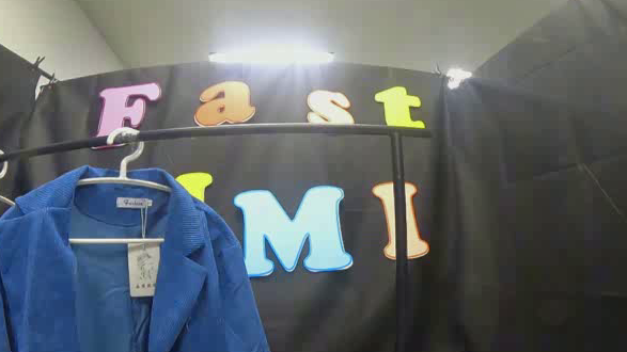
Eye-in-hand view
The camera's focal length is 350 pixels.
The camera is separated from the point at (59, 265) by 31.1 centimetres.
Along the optical axis, the point at (518, 187) is offset behind the point at (218, 289) by 37.3 centimetres.
Of the point at (448, 197) and the point at (309, 298), the one farther from the camera is the point at (448, 197).
Seen from the camera, the point at (288, 237) lies at a depth of 100.5 centimetres.
Measured in 3D, the distance from the point at (448, 197) to the point at (218, 289) is 86.5 centimetres.
Straight-line distance, the point at (346, 306) to the point at (59, 265): 80.5 centimetres.
The depth of the point at (346, 306) is 92.5 centimetres.
